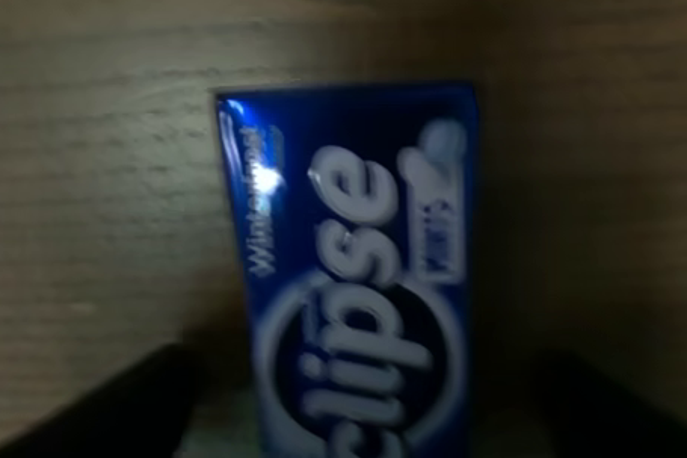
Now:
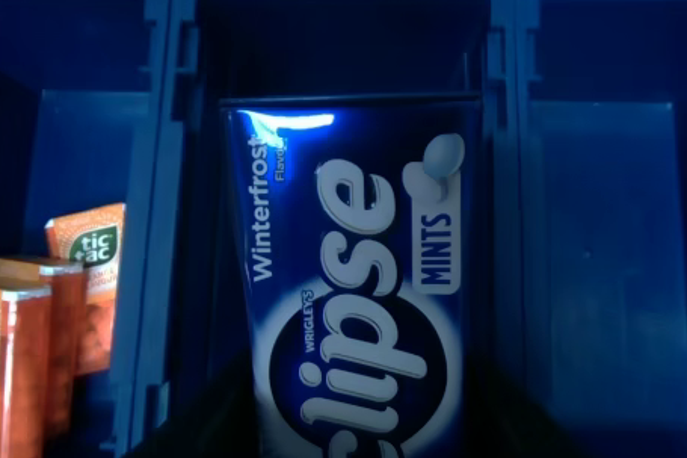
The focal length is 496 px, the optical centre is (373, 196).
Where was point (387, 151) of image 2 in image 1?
moved
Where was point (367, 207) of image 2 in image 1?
moved
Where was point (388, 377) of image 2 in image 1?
moved
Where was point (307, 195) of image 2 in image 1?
moved
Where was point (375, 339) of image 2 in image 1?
moved
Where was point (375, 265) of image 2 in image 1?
moved
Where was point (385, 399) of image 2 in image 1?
moved
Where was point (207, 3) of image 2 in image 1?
moved
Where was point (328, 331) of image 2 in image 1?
moved
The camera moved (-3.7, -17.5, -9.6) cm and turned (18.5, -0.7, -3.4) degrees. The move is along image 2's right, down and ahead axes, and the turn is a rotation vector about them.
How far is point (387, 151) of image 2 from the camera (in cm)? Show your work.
In image 1: it moved, so can't triangulate
Depth by eye ≈ 6.5 cm
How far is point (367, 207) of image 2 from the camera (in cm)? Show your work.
In image 1: it moved, so can't triangulate
Depth by eye ≈ 6.4 cm
